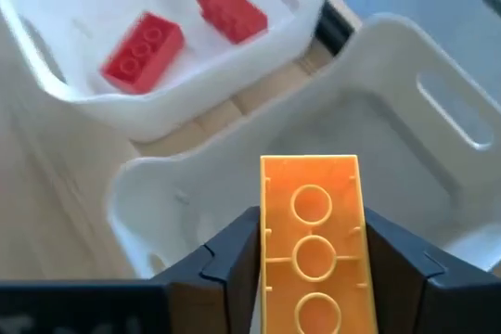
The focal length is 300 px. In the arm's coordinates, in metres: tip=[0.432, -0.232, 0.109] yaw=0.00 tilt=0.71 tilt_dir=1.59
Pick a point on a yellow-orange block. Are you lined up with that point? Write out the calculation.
Yellow-orange block: at (313, 243)
Where the gripper would land if lowered straight down: (309, 219)
Offset right in the image ~ 0.000 m
Offset up in the image ~ -0.011 m
Image right, in the arm's axes = (cos(yaw), sin(yaw)) = (cos(0.00), sin(0.00)) = (1.000, 0.000)
Image up, in the arm's axes = (-sin(yaw), cos(yaw)) = (0.000, 1.000)
Move = offset right * image right + offset up * image up = 0.000 * (1.000, 0.000) + (-0.011) * (0.000, 1.000) = (0.000, -0.011) m
New position = tip + move = (0.432, -0.232) + (0.000, -0.011) = (0.432, -0.243) m
Length of the move = sqrt(0.000**2 + (-0.011)**2) = 0.011 m
Lined up (within 0.02 m)? 0.011 < 0.02, so yes
